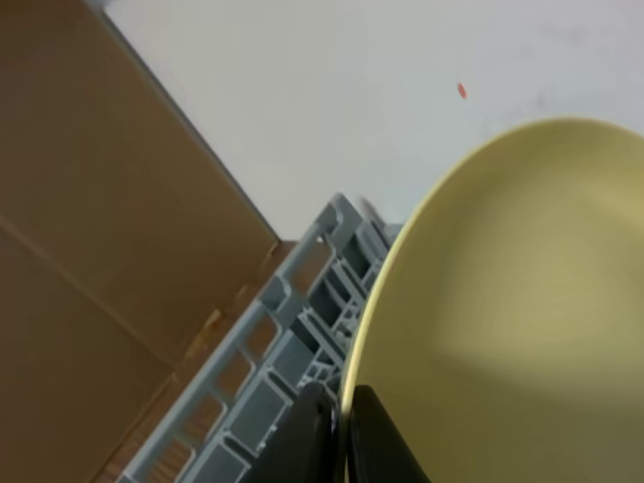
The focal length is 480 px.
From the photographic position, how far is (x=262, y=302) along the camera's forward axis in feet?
1.34

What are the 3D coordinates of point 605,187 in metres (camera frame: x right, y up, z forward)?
(0.090, 0.017, 0.147)

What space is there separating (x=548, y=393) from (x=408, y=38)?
287mm

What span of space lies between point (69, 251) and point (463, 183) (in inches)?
18.43

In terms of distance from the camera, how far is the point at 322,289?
45.0cm

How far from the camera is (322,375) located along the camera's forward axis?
1.397ft

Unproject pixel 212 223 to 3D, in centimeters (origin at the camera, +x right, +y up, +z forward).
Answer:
(-13.6, 2.2, 59.9)

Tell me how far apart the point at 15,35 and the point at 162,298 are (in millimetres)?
299

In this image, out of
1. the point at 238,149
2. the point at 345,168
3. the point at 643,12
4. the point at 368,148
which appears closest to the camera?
the point at 643,12

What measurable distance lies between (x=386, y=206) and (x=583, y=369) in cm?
36.3

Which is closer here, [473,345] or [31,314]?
[473,345]

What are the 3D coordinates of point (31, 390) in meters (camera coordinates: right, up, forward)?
(-0.283, -0.145, 0.470)

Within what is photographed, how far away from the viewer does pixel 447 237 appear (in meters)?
0.13

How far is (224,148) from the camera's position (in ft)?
1.91

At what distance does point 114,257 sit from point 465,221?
47.1cm

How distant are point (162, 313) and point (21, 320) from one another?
0.14 metres

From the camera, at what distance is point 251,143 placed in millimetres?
546

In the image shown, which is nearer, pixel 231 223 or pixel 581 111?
pixel 581 111

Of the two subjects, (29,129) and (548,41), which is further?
(29,129)

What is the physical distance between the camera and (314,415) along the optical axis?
7.8 cm

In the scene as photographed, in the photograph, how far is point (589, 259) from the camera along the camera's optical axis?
5.74 inches

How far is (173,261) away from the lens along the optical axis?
566 mm

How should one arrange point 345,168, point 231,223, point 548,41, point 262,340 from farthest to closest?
point 231,223, point 345,168, point 262,340, point 548,41
